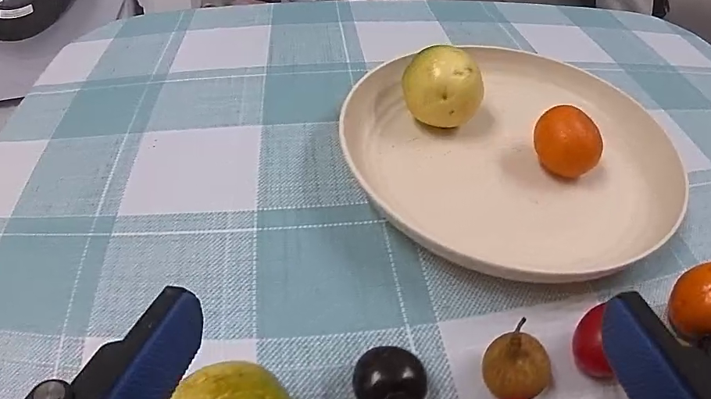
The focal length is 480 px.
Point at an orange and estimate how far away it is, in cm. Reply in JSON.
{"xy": [568, 137], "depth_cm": 24.2}
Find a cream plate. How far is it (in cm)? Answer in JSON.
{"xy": [473, 193], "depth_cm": 24.6}
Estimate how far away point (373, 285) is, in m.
0.202
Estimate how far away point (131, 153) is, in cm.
25.3
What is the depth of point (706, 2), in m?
1.097
